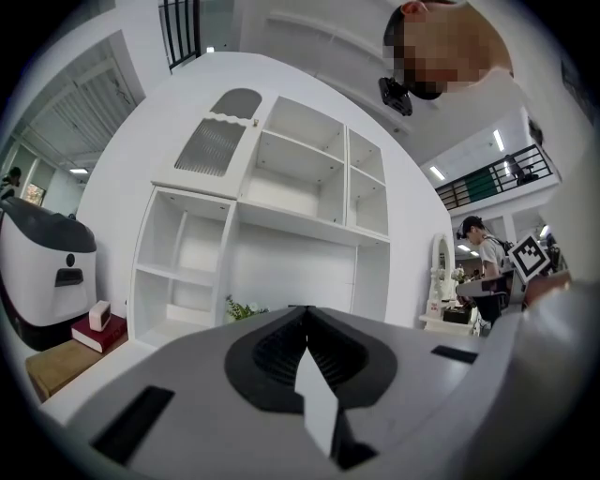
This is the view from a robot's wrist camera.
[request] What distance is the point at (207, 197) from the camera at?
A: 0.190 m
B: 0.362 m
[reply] B
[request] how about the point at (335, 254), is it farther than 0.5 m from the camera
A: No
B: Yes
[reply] B
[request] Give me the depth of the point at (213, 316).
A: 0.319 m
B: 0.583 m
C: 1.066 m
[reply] A
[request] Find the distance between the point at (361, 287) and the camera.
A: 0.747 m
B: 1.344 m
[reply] A
